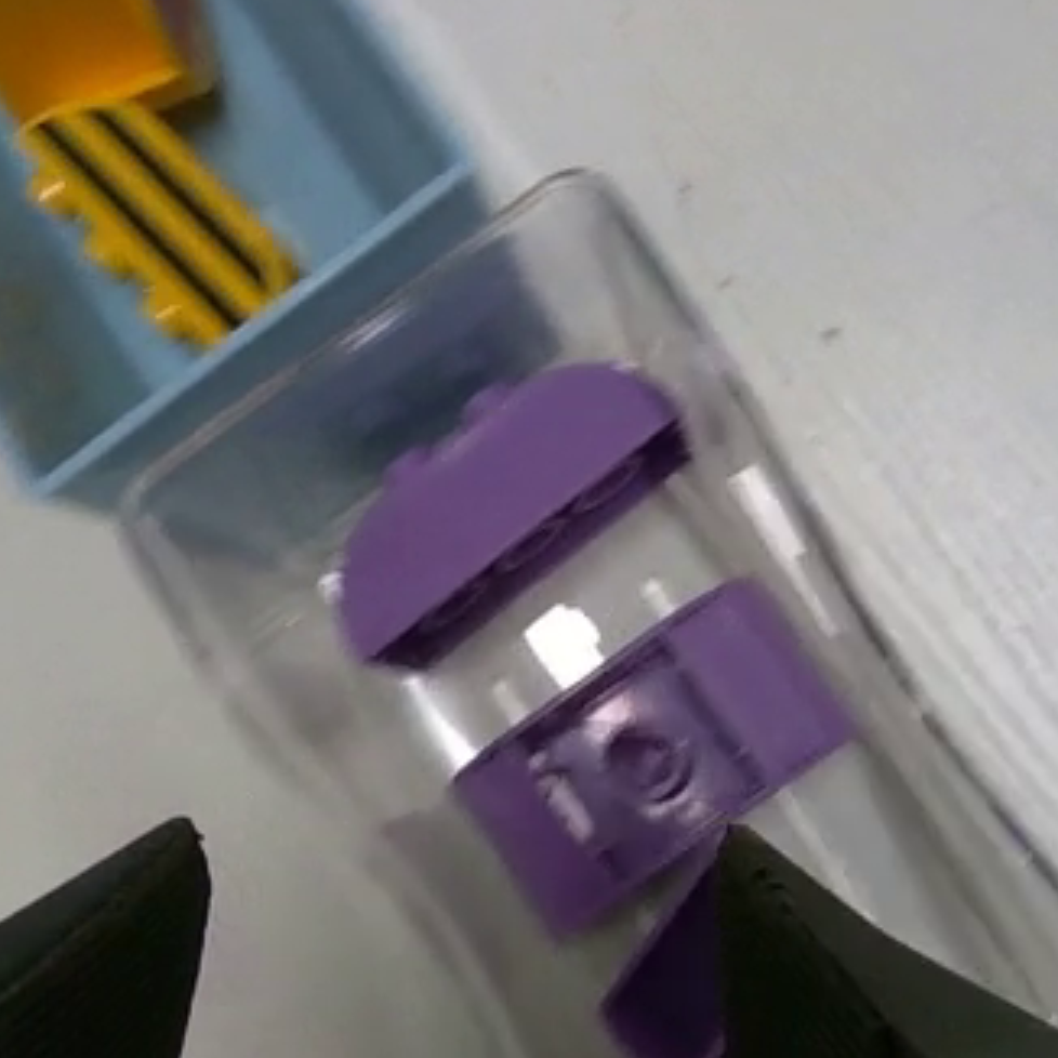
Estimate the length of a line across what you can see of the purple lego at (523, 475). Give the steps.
Actual size: about 5.9 cm
Endpoints: (341, 620), (644, 381)
Apparent size = sqrt((644 - 341)^2 + (620 - 381)^2) = 386 px
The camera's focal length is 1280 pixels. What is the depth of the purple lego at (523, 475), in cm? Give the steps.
Depth = focal length * actual size / apparent size = 1280 * 5.9 / 386 = 19.6 cm
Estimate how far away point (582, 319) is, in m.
0.22
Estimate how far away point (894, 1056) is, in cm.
8.4
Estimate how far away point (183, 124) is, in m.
0.24
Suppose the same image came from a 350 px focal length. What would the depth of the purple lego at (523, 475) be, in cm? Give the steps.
Depth = focal length * actual size / apparent size = 350 * 5.9 / 386 = 5.3 cm
